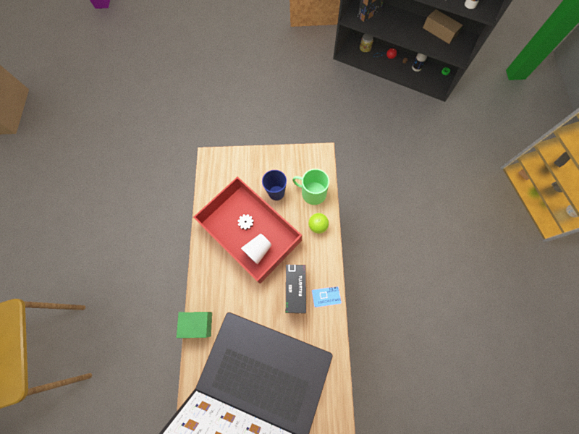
Let me check the distance from the spot at column 187, row 224 to the card at column 326, row 296. Answer in a sentence.
I'd say 1.274 m.
What's the 3D distance the box at column 295, row 288 to the cup at column 257, row 248? Answer in a sentence.
They're about 0.173 m apart.
Taking 0.6 m as the threshold, is the gear at column 245, row 220 beyond it from the camera?
Yes
how far away is the gear at column 245, row 220 from the spot at column 341, row 19
Tell me briefly.
Close to 1.732 m.
The spot at column 341, row 19 closer than 1 m to the lens?
No
What's the camera depth reading for the cup at column 257, row 248? Tell me briefly.
Depth: 0.987 m.
